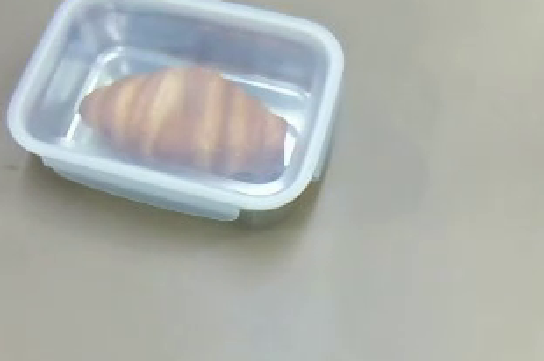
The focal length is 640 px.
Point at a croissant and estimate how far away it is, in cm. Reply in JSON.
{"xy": [178, 118], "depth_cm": 39.1}
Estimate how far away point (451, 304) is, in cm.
39.0
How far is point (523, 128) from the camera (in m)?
0.42
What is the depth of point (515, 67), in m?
0.44
